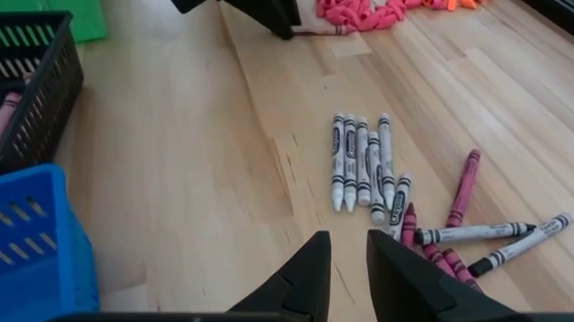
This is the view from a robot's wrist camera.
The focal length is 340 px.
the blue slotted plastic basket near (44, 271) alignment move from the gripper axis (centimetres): left by 16; down by 5
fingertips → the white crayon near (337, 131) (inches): 6
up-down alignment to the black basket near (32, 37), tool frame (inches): up by 3
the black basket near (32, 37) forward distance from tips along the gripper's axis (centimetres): 19
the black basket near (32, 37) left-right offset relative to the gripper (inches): left by 9
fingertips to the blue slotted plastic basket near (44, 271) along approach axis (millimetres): 61
